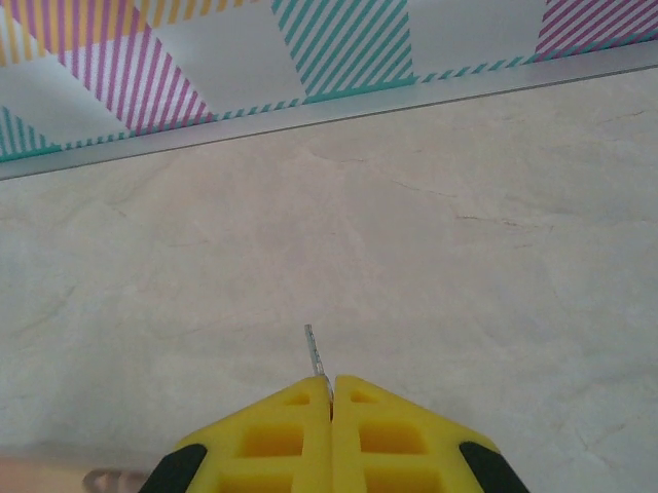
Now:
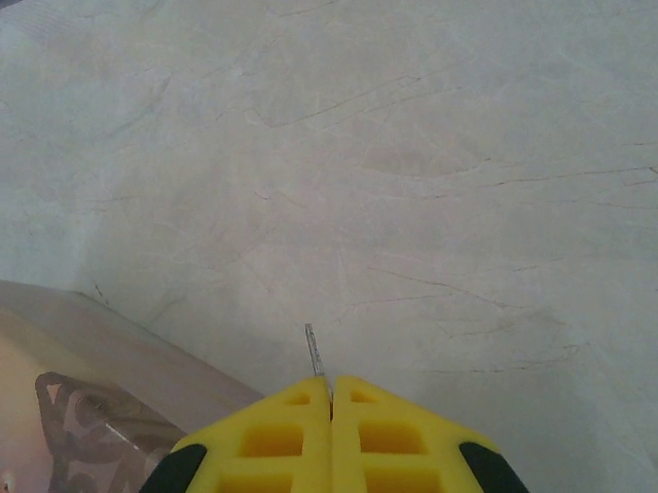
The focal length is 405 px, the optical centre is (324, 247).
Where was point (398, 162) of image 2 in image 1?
[251, 374]
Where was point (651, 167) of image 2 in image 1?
[401, 385]
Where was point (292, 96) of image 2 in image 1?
[175, 313]
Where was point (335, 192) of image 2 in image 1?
[207, 397]
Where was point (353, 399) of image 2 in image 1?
on the gripper
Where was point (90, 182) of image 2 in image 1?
out of view
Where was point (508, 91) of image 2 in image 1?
[321, 325]
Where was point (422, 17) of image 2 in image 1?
[267, 263]
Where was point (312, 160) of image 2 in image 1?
[189, 369]
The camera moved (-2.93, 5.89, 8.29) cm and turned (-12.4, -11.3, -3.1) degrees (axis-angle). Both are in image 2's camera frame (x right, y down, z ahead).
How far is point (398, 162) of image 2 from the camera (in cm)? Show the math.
In image 1: (251, 374)
Lens distortion: small
Without the rotation = (251, 374) rotated by (12.4, 11.3, 3.1) degrees = (329, 279)
Disparity in y = 279 − 162 = 117 px
Pixels from centre = 279 − 247 = 32 px
Depth = (focal length × move down − pixels from centre × move ahead) / disparity = (405 × 5.89 − 32 × 8.29) / 117 = (2385.45 − 265.28) / 117 = 2120.17 / 117 = 18.1 cm
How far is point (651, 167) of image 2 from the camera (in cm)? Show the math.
In image 1: (401, 385)
Lens distortion: small
Without the rotation = (401, 385) rotated by (12.4, 11.3, 3.1) degrees = (477, 303)
Disparity in x = 477 − 651 = -174 px
Pixels from centre = 477 − 324 = 153 px
Depth = (focal length × move right − pixels from centre × move ahead) / disparity = (405 × (-2.93) − 153 × 8.29) / (-174) = (-1186.65 − 1268.37) / (-174) = -2455.02 / (-174) = 14.1 cm
